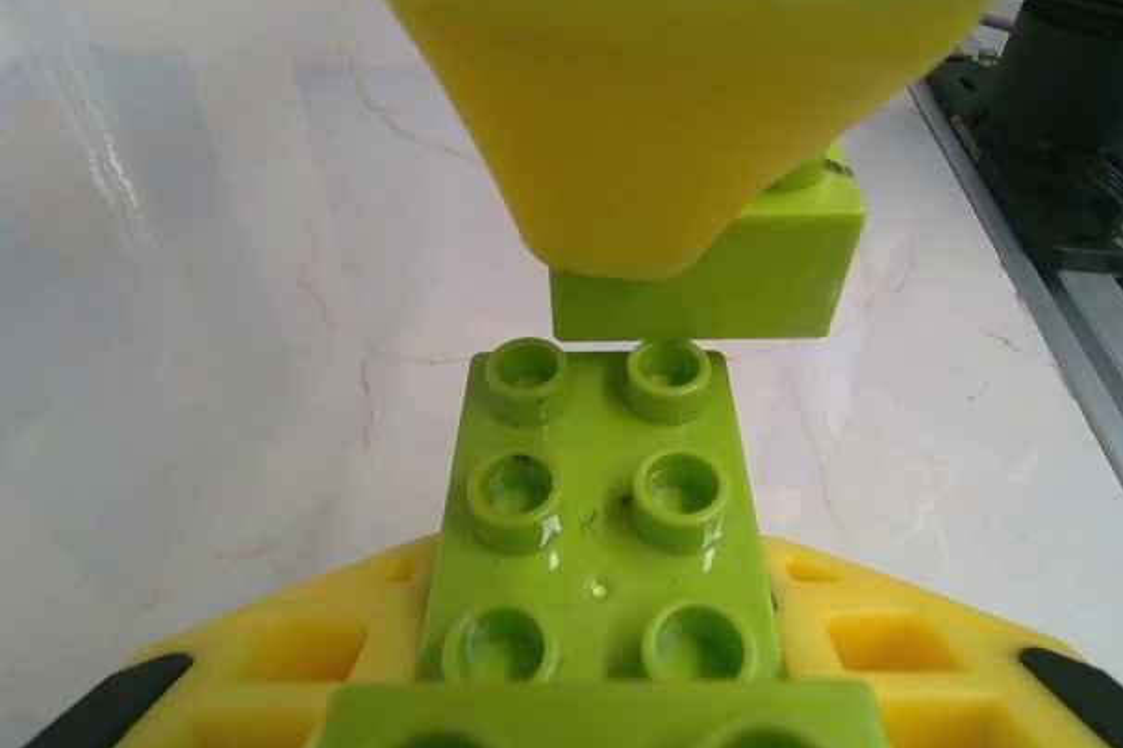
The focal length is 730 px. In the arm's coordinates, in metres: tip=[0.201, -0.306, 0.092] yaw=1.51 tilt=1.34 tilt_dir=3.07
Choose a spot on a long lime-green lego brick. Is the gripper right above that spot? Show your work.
Long lime-green lego brick: at (597, 502)
Going straight down, the gripper lands at: (606, 577)
Gap right in the picture ≈ -0.001 m
Gap up in the picture ≈ -0.006 m, ignoring height (the point only appears above the landing spot because of the viewpoint)
Picture right, in the arm's axes = (cos(yaw), sin(yaw)) = (cos(1.51), sin(1.51)) = (0.061, 0.998)
Picture up, in the arm's axes = (-sin(yaw), cos(yaw)) = (-0.998, 0.061)
Move = gap right · picture right + gap up · picture up = -0.001 · (0.061, 0.998) + (-0.006) · (-0.998, 0.061) = (0.006, -0.001) m
Goal = tip + move = (0.201, -0.306) + (0.006, -0.001) = (0.207, -0.307) m
Length of the move = √(0.006² + (-0.001)²) = 0.006 m
Lined up (within 0.02 m)? 0.006 < 0.02, so yes
